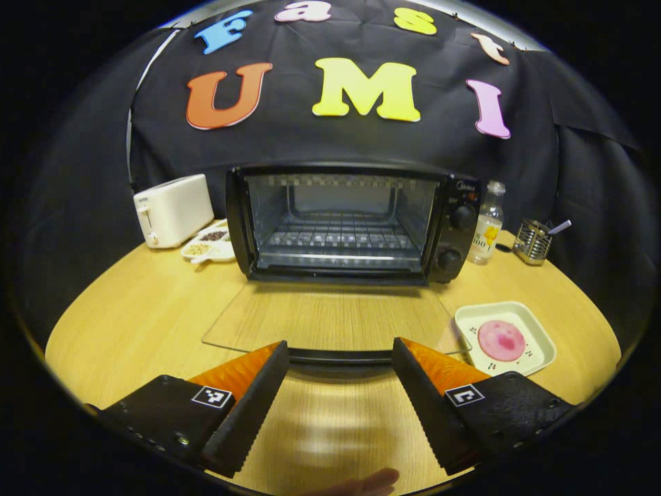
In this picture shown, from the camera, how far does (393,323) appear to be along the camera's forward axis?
253 mm

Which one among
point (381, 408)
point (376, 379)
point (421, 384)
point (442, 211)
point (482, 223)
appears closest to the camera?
point (421, 384)

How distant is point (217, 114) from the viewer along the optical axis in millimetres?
504

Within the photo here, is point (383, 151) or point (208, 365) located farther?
point (383, 151)

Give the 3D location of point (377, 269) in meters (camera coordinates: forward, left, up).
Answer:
(0.304, -0.066, -0.035)

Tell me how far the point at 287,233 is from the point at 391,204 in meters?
0.240

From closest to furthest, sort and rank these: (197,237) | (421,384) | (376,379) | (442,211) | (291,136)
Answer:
(421,384) < (376,379) < (442,211) < (197,237) < (291,136)

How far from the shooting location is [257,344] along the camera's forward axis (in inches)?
8.76

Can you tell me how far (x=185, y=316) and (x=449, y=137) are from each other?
814 mm

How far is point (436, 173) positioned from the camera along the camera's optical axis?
232 millimetres

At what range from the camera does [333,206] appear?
1.611ft

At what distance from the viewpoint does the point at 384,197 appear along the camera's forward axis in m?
0.469

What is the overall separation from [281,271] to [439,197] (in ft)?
0.803

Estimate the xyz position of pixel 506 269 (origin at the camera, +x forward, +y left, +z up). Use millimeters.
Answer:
(350, -366, -48)

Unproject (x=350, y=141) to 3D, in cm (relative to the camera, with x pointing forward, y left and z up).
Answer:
(57.0, -5.5, 35.2)

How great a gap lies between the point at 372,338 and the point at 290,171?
0.790 ft

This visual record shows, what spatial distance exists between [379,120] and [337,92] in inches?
6.43

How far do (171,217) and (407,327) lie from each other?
51.5 cm

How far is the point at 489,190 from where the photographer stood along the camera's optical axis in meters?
0.320

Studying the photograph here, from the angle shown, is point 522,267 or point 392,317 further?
point 522,267

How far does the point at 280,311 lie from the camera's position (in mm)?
277

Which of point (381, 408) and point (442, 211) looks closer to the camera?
point (381, 408)

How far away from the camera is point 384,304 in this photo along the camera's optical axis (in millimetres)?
287
